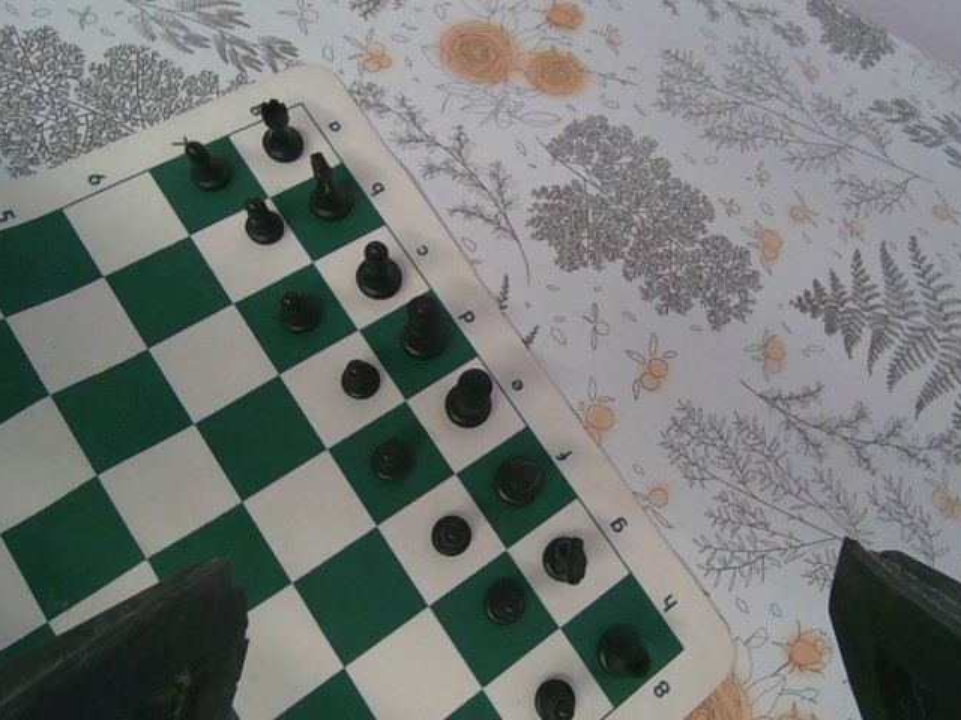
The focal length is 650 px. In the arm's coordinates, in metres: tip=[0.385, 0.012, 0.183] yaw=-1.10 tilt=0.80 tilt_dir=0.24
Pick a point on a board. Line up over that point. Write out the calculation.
Board: pixel (140, 438)
Where the gripper would land: (462, 589)
Gap right in the image ≈ -0.127 m
Gap up in the image ≈ 0.055 m
Image right, in the arm's axes = (cos(yaw), sin(yaw)) = (cos(-1.10), sin(-1.10)) = (0.454, -0.891)
Image up, in the arm's axes = (-sin(yaw), cos(yaw)) = (0.891, 0.454)
Move = gap right · image right + gap up · image up = -0.127 · (0.454, -0.891) + 0.055 · (0.891, 0.454) = (-0.009, 0.138) m
New position = tip + move = (0.385, 0.012) + (-0.009, 0.138) = (0.376, 0.150) m
Distance to move = √((-0.009)² + 0.138²) = 0.138 m
Lined up to begin with (within 0.02 m)? 0.138 ≥ 0.02, so no
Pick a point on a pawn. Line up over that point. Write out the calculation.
Pawn: pixel (210, 168)
Where the gripper would land: (462, 589)
Gap right in the image ≈ -0.117 m
Gap up in the image ≈ 0.174 m
Image right, in the arm's axes = (cos(yaw), sin(yaw)) = (cos(-1.10), sin(-1.10)) = (0.454, -0.891)
Image up, in the arm's axes = (-sin(yaw), cos(yaw)) = (0.891, 0.454)
Move = gap right · image right + gap up · image up = -0.117 · (0.454, -0.891) + 0.174 · (0.891, 0.454) = (0.102, 0.183) m
New position = tip + move = (0.385, 0.012) + (0.102, 0.183) = (0.487, 0.195) m
Distance to move = √(0.102² + 0.183²) = 0.210 m
Lined up to begin with (within 0.02 m)? 0.210 ≥ 0.02, so no
